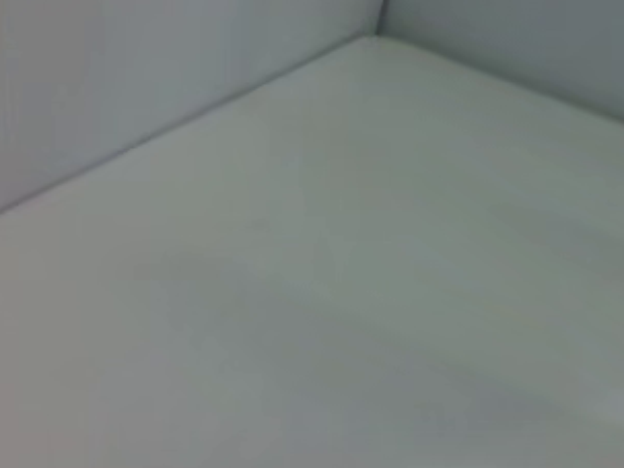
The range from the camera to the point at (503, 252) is 0.593 m.
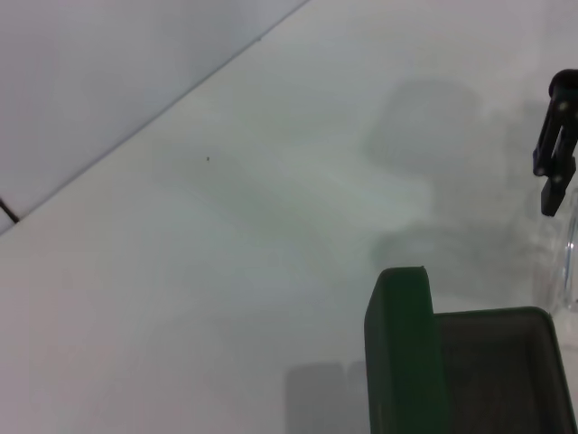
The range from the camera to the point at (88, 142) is 0.422 m.
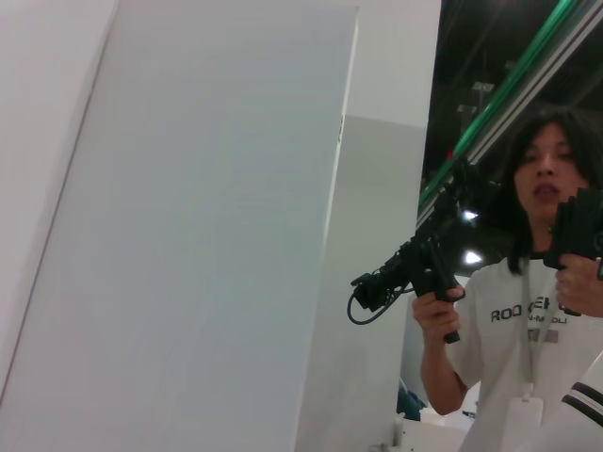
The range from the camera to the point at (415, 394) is 2.086 m.
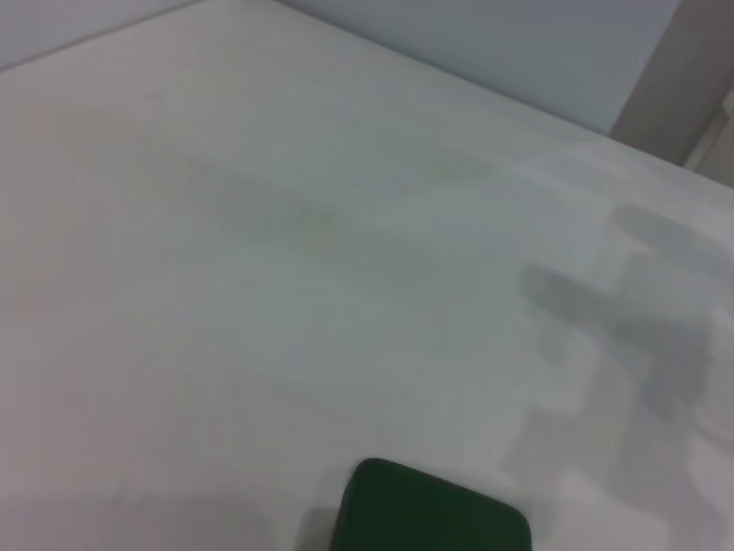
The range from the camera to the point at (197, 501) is 0.259 m.
